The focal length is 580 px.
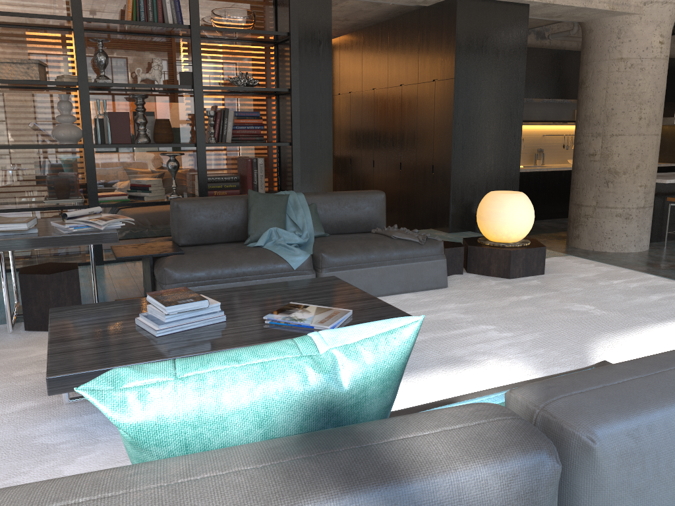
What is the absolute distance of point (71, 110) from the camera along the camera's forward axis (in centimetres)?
521

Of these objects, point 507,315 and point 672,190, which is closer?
point 507,315

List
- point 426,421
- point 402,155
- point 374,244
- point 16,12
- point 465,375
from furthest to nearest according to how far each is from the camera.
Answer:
point 402,155
point 16,12
point 374,244
point 465,375
point 426,421

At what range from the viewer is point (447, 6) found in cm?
639

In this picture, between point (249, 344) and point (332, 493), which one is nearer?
point (332, 493)

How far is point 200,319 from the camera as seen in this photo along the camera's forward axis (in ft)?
8.27

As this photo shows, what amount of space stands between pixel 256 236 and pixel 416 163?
3714 millimetres

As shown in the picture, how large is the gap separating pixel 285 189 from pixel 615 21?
4.79 m

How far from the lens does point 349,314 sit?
2.64 m

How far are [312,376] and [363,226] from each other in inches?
145

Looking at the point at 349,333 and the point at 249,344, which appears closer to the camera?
the point at 349,333

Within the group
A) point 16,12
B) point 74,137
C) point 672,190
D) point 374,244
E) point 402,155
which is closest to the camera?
point 374,244

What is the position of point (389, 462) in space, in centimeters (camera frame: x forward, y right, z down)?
(81, 7, 29)

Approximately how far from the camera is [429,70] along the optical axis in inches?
268

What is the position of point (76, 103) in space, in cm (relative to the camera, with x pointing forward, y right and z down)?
(539, -241, -138)

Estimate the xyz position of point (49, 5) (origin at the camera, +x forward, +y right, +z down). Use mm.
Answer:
(5154, -2543, -2183)

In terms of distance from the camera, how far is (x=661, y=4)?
717 cm

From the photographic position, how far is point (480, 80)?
655cm

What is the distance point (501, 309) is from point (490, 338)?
1.87 feet

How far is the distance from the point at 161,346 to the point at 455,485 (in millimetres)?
1708

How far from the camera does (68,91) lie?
534 centimetres

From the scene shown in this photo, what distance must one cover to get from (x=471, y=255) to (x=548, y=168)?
674cm

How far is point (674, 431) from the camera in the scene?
38.4 inches
